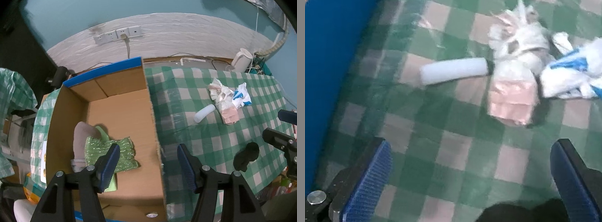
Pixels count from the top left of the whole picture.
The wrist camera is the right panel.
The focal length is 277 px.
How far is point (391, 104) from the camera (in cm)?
27.5
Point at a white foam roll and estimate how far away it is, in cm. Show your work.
Pixel: (455, 70)
Edge pixels: (420, 75), (487, 64)
Size in the image = √((487 - 420)² + (75 - 64)²) = 68 px
True size ≈ 7.1 cm
Distance from the camera = focal length × true size / size in the image = 277 × 7.1 / 68 = 28.9 cm
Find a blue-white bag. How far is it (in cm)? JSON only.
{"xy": [589, 70], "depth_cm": 25.2}
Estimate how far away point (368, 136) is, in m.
0.266
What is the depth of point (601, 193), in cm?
7.5
